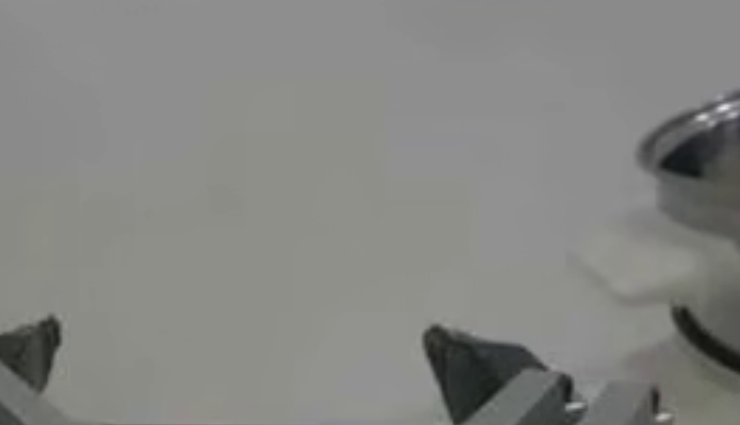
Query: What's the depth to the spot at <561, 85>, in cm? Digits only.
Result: 67.4
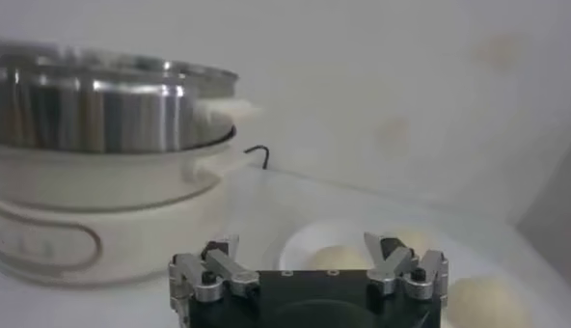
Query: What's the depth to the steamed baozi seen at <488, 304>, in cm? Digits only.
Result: 34.3
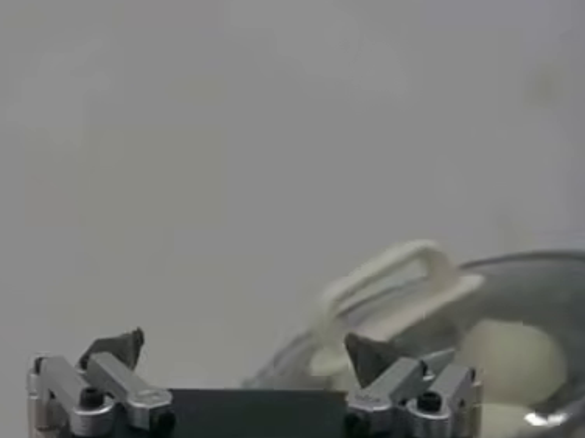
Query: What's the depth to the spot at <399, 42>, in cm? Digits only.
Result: 71.9
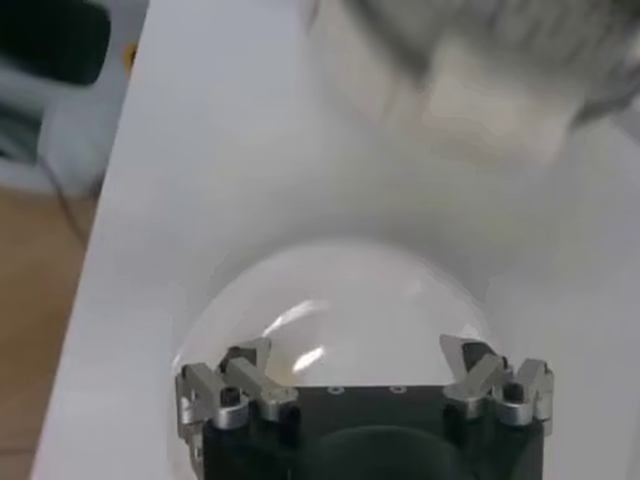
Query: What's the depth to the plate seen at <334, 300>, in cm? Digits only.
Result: 39.5
